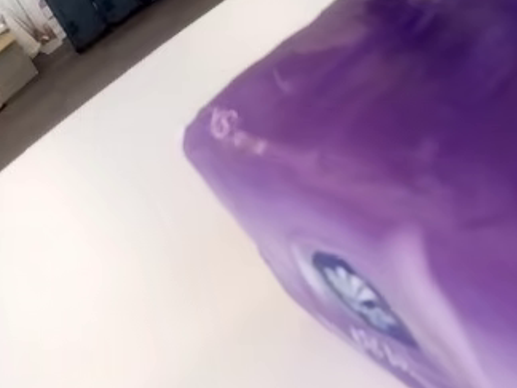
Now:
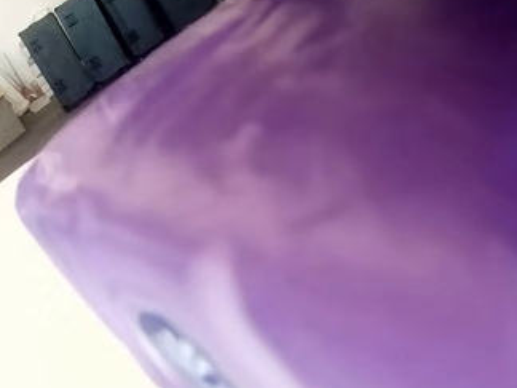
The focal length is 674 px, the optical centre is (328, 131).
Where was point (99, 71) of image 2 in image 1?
[113, 12]
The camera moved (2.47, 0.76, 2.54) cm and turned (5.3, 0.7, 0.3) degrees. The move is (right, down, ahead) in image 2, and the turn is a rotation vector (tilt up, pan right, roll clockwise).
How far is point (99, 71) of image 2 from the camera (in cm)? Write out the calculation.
In image 1: (113, 12)
Lens distortion: too large to triangulate
Estimated depth ≈ 385.8 cm
